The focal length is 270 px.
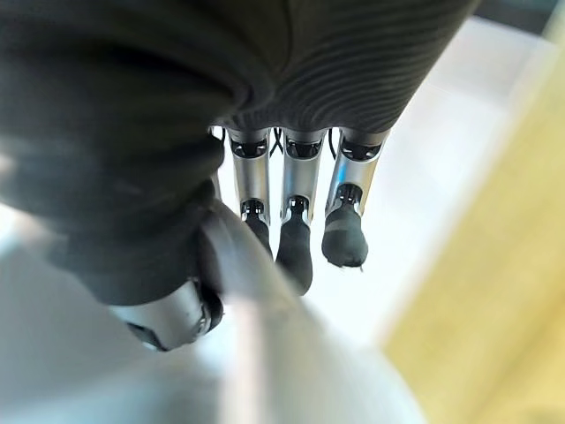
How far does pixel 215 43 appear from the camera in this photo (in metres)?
0.038

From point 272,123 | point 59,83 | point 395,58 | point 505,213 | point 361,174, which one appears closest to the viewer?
point 59,83

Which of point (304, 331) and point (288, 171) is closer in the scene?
point (304, 331)

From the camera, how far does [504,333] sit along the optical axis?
0.153 meters

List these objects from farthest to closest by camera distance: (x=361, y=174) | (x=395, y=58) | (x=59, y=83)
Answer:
(x=361, y=174) → (x=395, y=58) → (x=59, y=83)

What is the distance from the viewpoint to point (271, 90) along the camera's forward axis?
0.184ft

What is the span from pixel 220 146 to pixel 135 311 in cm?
4.5

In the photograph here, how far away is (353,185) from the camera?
11.7 cm

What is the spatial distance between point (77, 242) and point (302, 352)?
66 millimetres

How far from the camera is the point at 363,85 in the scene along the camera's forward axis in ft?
0.206

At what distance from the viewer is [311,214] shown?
0.142 meters

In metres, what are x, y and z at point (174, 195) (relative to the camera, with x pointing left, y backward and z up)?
(0.020, -0.054, 0.005)

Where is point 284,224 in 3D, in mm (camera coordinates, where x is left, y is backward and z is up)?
(-5, -136, -2)

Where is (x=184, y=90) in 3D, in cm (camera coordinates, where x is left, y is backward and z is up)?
(1.4, -4.2, 2.1)

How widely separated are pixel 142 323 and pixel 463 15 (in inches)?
3.84

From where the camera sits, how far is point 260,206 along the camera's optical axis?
0.430 feet

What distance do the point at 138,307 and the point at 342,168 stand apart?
0.092 meters

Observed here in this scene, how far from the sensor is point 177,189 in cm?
5.3

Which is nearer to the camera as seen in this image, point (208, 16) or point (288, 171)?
point (208, 16)

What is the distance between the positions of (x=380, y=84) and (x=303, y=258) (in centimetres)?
7.6

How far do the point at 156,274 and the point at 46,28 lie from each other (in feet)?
0.154

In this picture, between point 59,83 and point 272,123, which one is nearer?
point 59,83

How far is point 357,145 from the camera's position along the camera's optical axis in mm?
105
